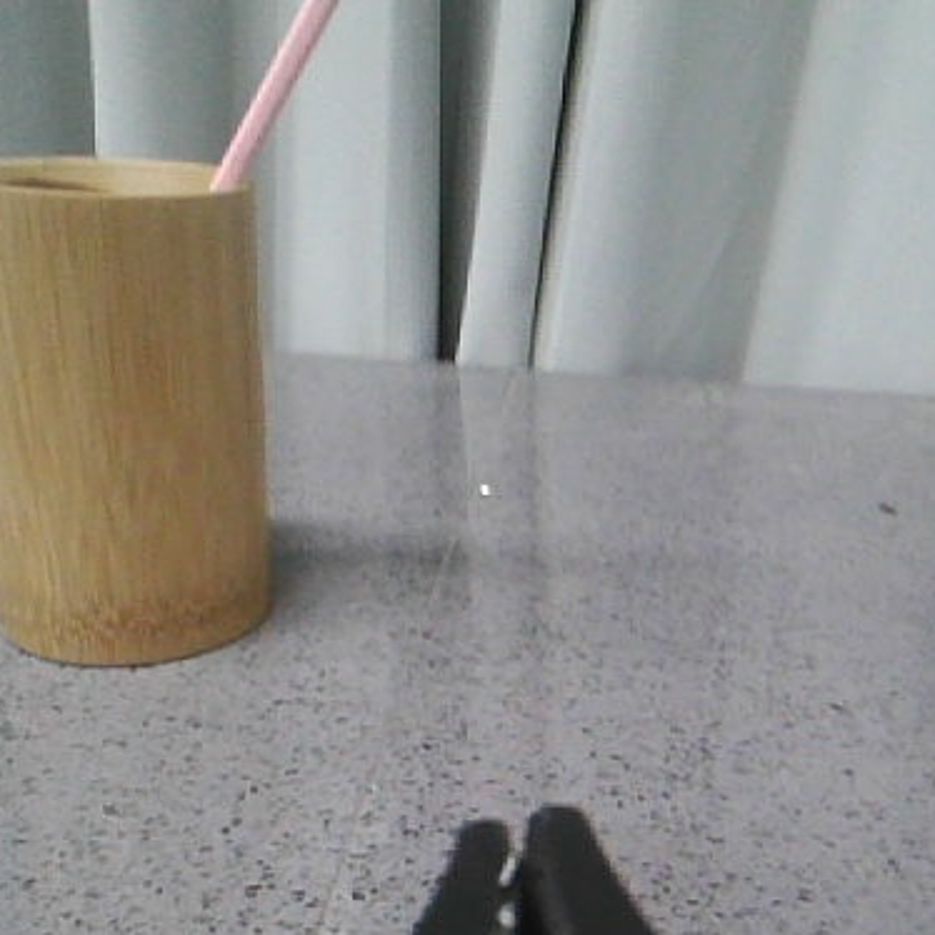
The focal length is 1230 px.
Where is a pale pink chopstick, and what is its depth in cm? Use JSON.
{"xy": [286, 56], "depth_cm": 31.5}
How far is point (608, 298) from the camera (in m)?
0.665
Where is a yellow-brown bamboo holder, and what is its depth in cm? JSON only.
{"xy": [98, 273], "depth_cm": 29.8}
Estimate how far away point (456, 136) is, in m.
0.658
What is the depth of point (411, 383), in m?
0.635
